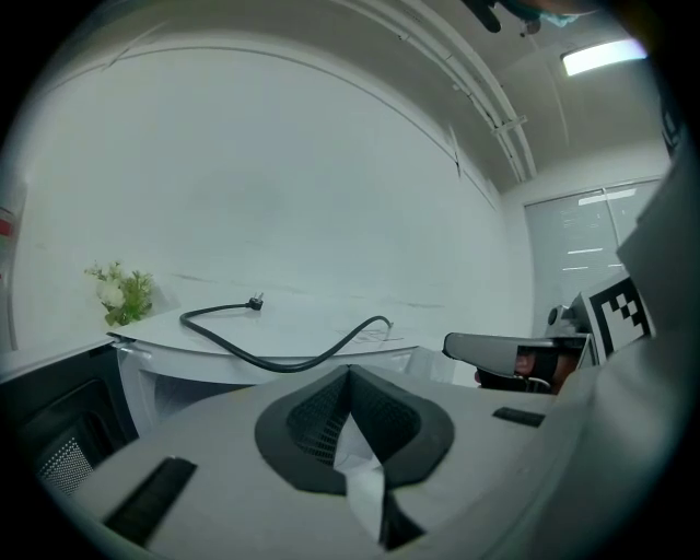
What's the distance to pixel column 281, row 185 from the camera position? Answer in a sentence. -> The range from the camera to pixel column 281, row 185 is 44.8 cm.
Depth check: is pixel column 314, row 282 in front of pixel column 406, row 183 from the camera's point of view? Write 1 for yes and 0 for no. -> 1
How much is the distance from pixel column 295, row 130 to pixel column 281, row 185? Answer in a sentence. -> As the crow flies, pixel column 295, row 130 to pixel column 281, row 185 is 26.7 cm.
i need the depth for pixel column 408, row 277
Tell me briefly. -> The camera depth at pixel column 408, row 277 is 67.8 cm.
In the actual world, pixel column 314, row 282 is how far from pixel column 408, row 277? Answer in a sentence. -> Measured in 3D, the distance from pixel column 314, row 282 to pixel column 408, row 277 is 40.5 cm.
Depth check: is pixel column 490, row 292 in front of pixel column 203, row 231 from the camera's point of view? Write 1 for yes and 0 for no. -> 0
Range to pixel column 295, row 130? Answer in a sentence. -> The z-distance from the camera to pixel column 295, row 130 is 47.4 cm.
